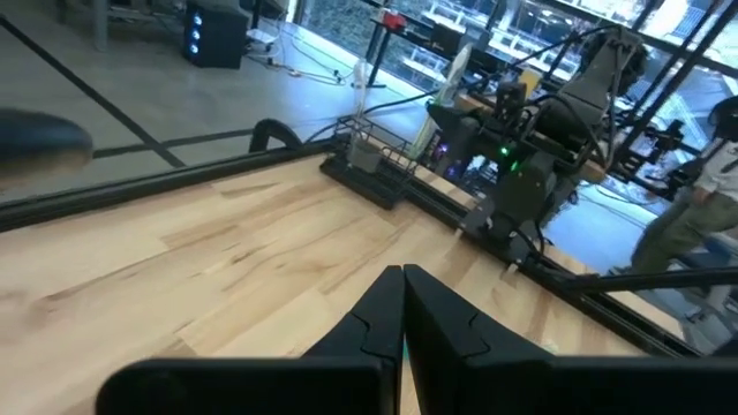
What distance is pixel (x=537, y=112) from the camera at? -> 18.9 inches.
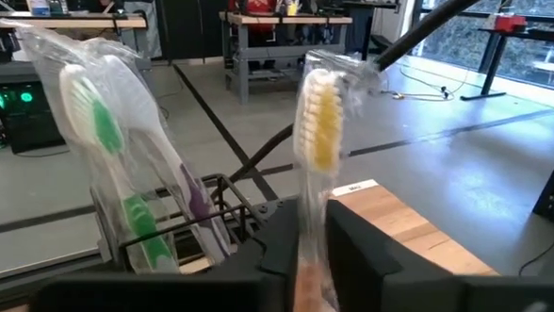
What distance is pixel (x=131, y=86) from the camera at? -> 4.5 inches.
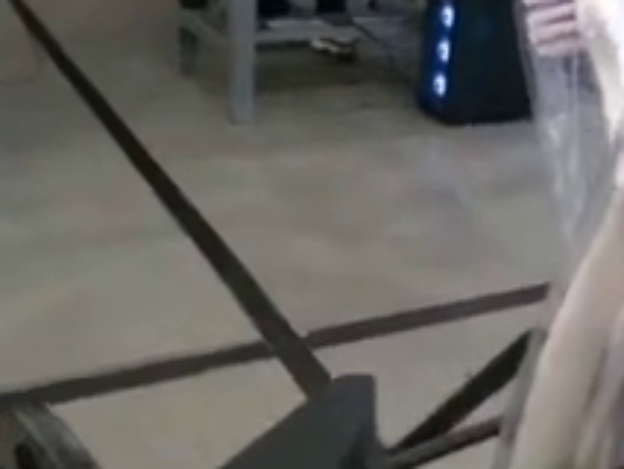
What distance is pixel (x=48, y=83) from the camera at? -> 135.5 inches.
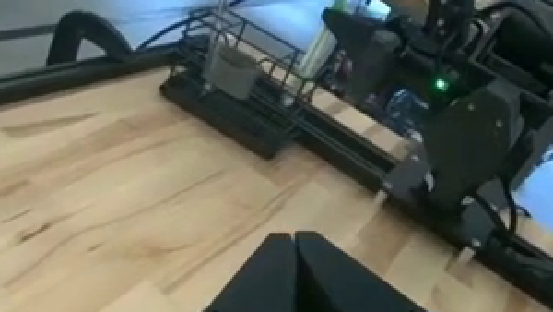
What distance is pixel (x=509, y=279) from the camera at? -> 25.4 inches.
